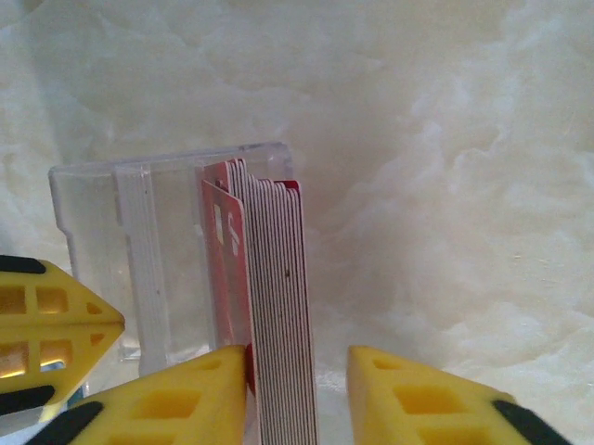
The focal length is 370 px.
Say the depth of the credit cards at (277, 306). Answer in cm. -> Close to 9.5 cm.
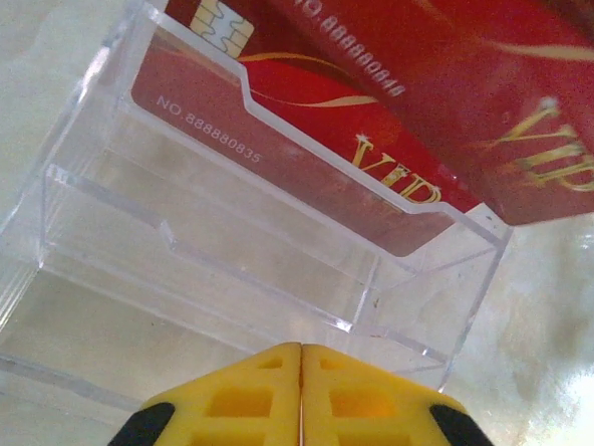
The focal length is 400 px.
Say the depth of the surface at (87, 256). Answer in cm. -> Close to 11.3 cm.
